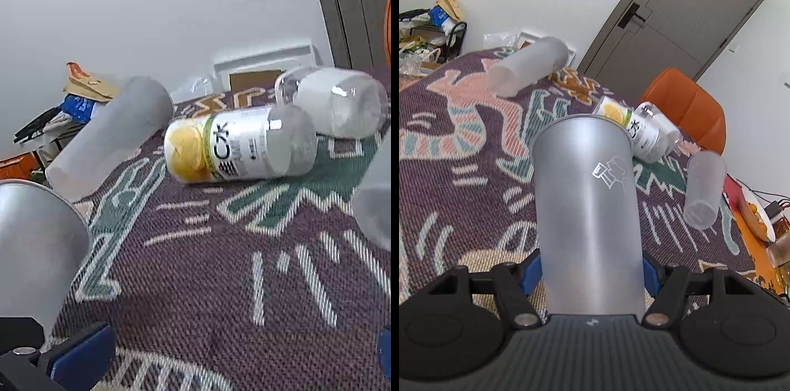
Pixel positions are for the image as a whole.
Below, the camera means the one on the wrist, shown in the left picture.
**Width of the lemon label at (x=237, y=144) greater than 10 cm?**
No.

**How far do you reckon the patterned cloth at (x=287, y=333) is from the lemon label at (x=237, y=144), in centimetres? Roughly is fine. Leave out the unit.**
17

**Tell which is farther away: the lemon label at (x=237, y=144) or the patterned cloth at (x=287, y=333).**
lemon label

